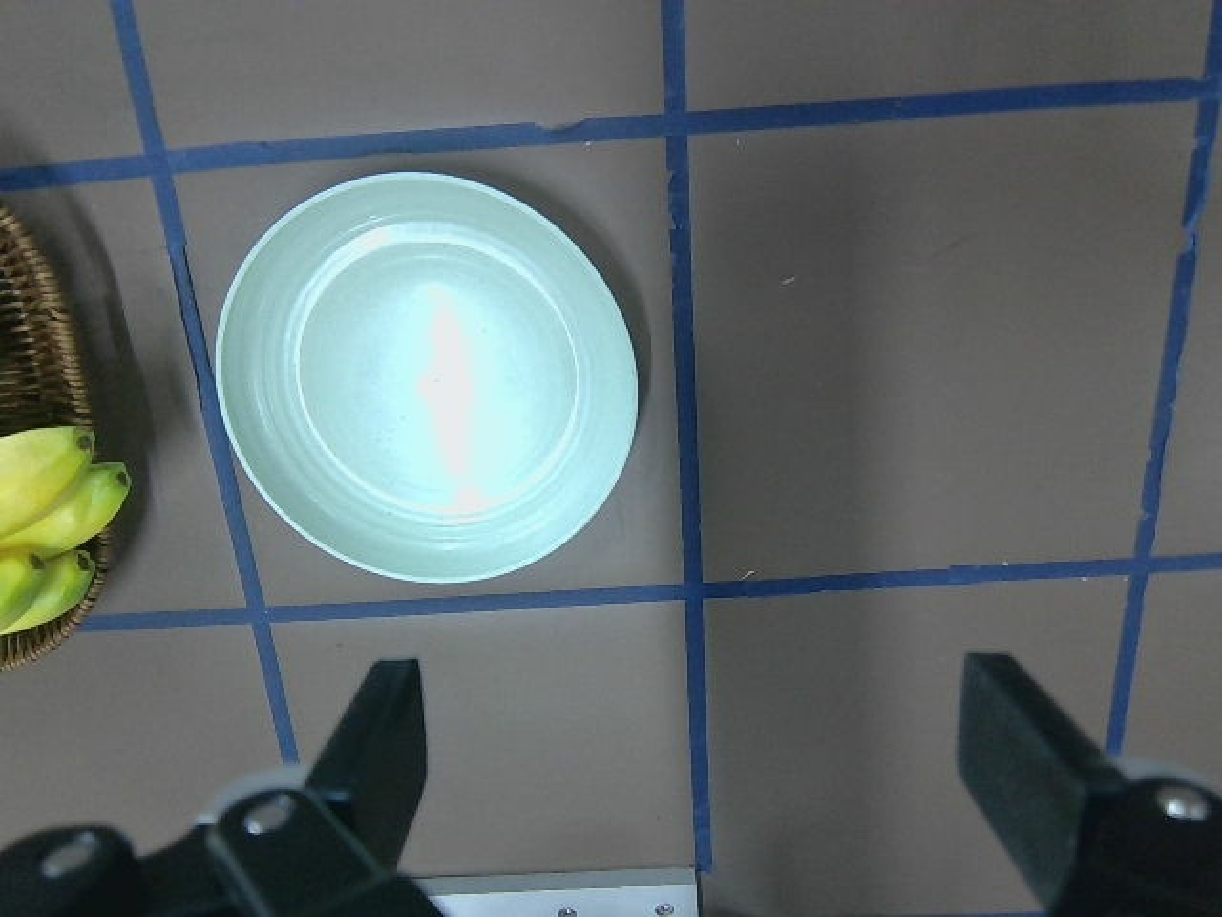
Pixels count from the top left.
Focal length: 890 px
The breadth of the mint-green plate is about 7.8 inches.
The distance between the lens and the mint-green plate is 17.1 inches.
